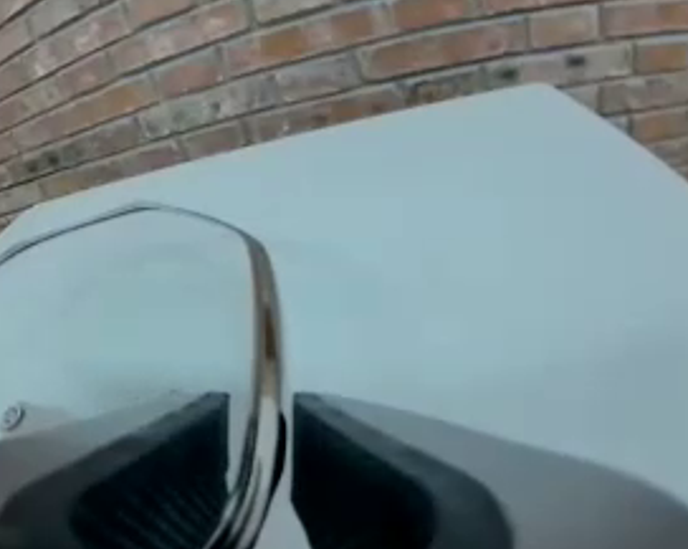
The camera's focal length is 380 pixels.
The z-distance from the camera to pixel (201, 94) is 0.504 metres.
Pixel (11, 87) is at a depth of 0.468 metres.
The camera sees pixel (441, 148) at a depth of 0.338 metres.
